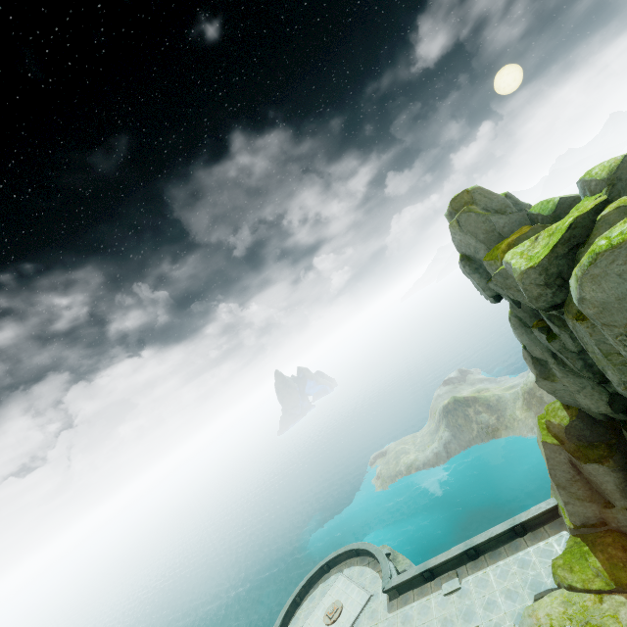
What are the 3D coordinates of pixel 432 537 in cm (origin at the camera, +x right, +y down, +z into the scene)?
(1756, 3303, 4625)

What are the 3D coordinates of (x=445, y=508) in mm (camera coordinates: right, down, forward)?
(20897, 30997, 49719)

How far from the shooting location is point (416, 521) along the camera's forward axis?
49.1 metres

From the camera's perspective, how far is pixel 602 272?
579 cm

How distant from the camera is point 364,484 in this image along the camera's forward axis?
221 ft

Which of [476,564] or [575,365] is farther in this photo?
[476,564]

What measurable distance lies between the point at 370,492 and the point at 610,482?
53200mm

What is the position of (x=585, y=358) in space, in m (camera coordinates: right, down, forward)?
(12.35, 2.03, 14.24)

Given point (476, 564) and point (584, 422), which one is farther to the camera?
point (476, 564)

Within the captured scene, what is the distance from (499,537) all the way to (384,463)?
47415 millimetres

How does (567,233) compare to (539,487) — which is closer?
(567,233)

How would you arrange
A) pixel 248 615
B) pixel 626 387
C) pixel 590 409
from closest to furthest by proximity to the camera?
pixel 626 387, pixel 590 409, pixel 248 615

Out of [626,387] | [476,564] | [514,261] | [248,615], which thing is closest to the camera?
[626,387]

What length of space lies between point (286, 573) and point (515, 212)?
263 feet

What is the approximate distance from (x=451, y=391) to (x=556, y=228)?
223 feet

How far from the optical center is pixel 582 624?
48.9 ft

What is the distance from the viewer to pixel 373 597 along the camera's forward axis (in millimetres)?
25188

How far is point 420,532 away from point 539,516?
108 ft

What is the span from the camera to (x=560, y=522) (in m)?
20.5

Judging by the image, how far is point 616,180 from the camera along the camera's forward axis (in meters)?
10.2

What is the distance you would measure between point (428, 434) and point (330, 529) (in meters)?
27.9

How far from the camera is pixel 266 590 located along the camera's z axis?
64.5 meters

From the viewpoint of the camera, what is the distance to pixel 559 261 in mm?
9602
